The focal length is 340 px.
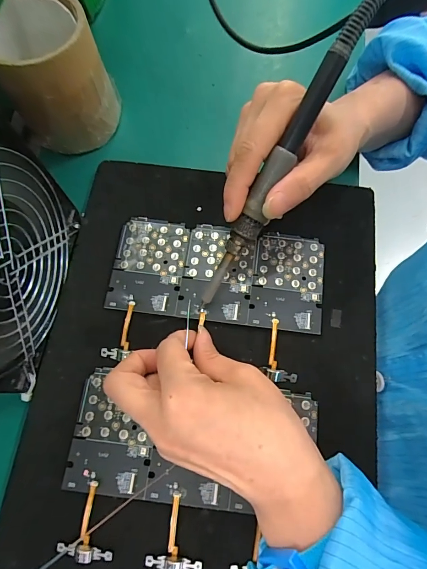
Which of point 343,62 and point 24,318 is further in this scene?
point 24,318

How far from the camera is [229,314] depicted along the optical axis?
25.9 centimetres

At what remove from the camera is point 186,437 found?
17.1 cm

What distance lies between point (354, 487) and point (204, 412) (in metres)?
0.09

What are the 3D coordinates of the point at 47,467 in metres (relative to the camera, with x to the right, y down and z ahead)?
(-0.113, 0.126, 0.233)

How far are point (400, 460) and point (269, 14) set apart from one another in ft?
1.53

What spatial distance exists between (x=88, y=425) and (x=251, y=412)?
126 millimetres

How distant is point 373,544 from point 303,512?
33mm

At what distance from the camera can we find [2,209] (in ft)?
0.65

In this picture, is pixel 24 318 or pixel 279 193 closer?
pixel 279 193

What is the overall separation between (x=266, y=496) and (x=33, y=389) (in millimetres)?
181

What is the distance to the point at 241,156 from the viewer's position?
0.676 ft

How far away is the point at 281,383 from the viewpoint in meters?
0.24

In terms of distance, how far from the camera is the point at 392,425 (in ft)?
0.89

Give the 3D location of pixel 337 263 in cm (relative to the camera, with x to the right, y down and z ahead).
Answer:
(10.2, -1.7, 27.5)

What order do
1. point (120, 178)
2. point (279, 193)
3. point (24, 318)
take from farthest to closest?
point (120, 178) > point (24, 318) > point (279, 193)

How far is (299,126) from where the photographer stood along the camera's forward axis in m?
0.20

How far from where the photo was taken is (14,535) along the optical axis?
223 mm

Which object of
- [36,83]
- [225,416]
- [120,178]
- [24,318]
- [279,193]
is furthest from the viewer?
[120,178]

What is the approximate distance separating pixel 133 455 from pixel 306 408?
12.4 cm

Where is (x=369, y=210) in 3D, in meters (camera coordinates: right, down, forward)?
(0.136, -0.064, 0.289)

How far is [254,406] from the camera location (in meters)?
0.18

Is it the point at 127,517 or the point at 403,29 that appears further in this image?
the point at 403,29
